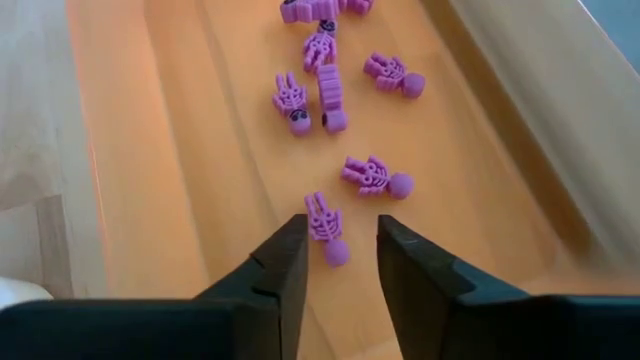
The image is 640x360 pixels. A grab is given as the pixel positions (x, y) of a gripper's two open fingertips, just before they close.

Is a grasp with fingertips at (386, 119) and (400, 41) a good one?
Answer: Yes

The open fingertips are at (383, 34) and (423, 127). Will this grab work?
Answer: Yes

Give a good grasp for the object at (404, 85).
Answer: [[386, 108], [398, 49]]

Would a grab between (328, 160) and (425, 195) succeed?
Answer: Yes

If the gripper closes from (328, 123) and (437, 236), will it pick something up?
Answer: No

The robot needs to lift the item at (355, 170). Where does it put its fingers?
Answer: [[366, 211], [377, 151]]

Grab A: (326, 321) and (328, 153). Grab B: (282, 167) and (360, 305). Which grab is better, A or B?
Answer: B

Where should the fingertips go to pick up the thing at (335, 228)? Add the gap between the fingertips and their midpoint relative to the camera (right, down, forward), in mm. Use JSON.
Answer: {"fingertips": [[282, 161], [366, 310]], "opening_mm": 81, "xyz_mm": [2, 25, 155]}

